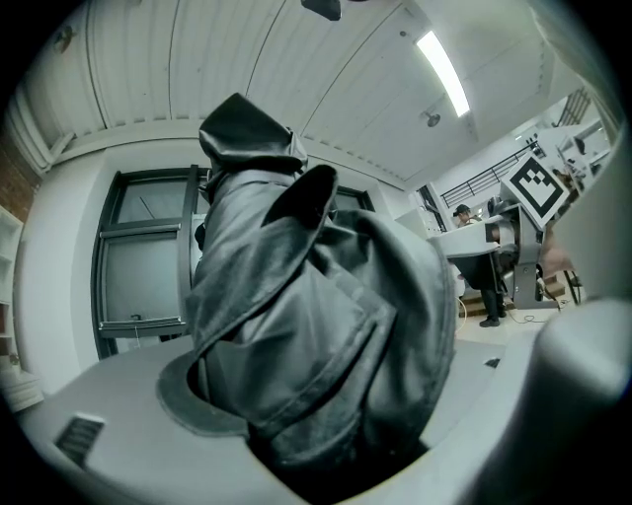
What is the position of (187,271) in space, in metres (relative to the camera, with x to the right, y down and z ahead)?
(-0.968, 0.141, 0.923)

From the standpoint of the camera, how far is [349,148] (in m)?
1.867

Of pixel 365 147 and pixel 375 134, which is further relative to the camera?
pixel 365 147

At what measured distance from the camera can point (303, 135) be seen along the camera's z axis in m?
1.534

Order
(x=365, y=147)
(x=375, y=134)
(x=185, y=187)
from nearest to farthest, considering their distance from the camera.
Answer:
(x=185, y=187)
(x=375, y=134)
(x=365, y=147)

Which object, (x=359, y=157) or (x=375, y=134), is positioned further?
(x=359, y=157)

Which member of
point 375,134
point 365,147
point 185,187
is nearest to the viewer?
point 185,187

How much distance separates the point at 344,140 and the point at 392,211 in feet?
4.474

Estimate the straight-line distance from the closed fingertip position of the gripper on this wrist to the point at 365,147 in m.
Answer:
2.523

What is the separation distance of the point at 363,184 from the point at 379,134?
0.864 meters

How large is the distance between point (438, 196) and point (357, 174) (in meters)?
5.226

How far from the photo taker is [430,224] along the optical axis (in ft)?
6.465

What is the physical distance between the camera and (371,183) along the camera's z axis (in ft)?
7.833

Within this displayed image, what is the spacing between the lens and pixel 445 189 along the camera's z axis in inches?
178.76

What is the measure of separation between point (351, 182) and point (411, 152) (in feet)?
4.147

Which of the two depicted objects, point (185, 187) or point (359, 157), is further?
point (359, 157)

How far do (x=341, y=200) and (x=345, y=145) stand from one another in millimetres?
841

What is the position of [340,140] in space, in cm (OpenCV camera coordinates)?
(33.6, -151.2, 170.3)

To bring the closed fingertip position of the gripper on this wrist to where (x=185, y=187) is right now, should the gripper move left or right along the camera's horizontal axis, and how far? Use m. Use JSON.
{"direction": "left", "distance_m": 1.345}

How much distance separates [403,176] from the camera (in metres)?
2.731

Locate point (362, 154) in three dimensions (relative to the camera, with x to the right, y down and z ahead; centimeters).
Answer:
(74.6, -154.7, 202.0)

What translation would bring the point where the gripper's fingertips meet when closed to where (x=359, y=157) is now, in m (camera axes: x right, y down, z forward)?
(0.703, -1.579, 1.965)

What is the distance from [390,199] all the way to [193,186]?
2.872 m

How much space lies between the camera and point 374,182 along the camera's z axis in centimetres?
238.0

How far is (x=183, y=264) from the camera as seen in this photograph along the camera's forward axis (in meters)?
0.919

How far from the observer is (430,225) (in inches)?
76.90
